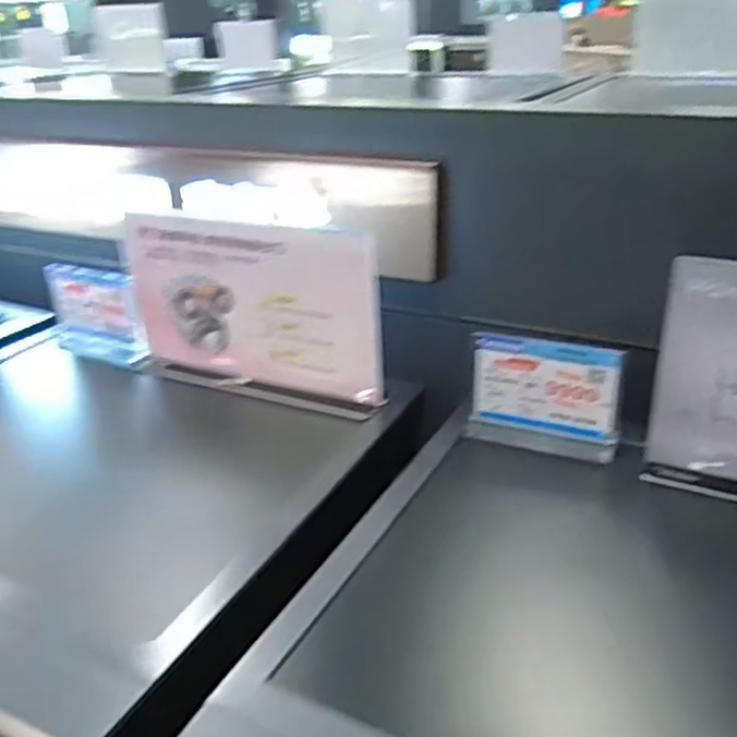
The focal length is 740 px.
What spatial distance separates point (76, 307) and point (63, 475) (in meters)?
0.375

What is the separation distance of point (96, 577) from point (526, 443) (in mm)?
893

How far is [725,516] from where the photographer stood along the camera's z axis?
74.3cm

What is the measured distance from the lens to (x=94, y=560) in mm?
1326

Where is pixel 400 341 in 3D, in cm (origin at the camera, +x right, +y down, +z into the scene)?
(4.3, -3.6, 98.8)

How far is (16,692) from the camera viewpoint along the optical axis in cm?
125.3

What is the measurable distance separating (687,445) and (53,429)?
101.6cm

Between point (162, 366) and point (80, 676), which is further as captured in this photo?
point (80, 676)

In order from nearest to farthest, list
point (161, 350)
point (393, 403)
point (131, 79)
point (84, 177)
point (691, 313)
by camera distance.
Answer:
point (691, 313), point (393, 403), point (161, 350), point (84, 177), point (131, 79)

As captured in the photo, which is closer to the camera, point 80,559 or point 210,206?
point 210,206

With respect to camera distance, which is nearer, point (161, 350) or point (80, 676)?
point (161, 350)

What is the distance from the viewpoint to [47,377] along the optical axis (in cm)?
124.3

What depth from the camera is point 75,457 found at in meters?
1.296

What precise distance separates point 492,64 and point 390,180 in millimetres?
693

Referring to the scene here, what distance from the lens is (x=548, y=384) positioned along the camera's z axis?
2.501 feet

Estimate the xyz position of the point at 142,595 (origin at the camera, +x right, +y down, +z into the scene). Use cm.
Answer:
(-41.5, 41.7, 135.8)

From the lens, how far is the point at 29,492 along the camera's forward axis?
4.191ft

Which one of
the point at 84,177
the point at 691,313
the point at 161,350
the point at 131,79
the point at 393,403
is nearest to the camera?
the point at 691,313

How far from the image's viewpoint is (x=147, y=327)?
1.000 metres

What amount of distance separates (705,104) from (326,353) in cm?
89.6

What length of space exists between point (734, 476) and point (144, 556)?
3.368 ft

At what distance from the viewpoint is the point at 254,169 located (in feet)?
3.398

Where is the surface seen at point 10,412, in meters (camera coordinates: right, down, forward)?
(-0.596, 0.073, 1.232)
